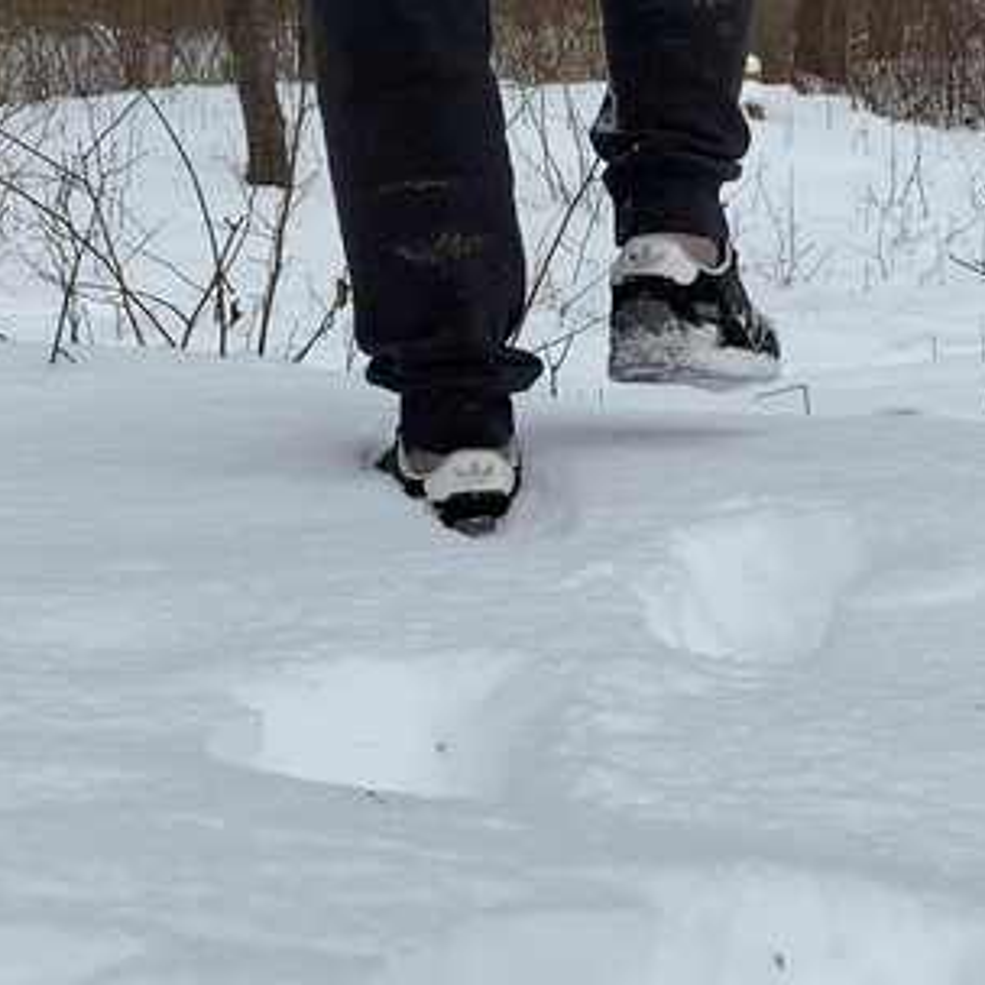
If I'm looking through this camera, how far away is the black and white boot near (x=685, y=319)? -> It's 2.23m away.
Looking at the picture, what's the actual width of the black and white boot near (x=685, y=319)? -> Roughly 0.12m.
